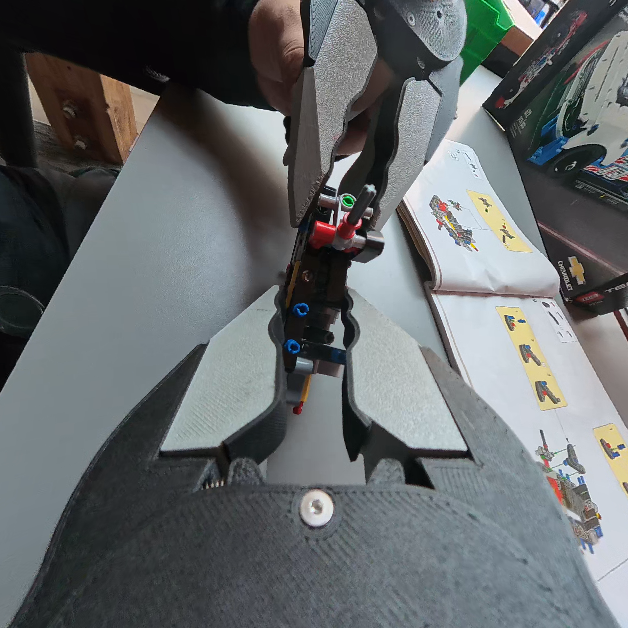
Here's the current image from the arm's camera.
What's the as-the-crow-flies distance from pixel 600,86 to pixel 224,10 (inches)?
Answer: 19.7 inches.
Let me know the depth of pixel 224,10. Report lengths in inches.
Answer: 7.4 inches.
If I'm looking through this camera, how far away is pixel 328,2 (inches)?
Answer: 4.7 inches.
Camera distance of pixel 234,259 (inches)?
Answer: 7.9 inches.
Is the separation between pixel 600,86 and the camera under 10 inches?
Answer: No.
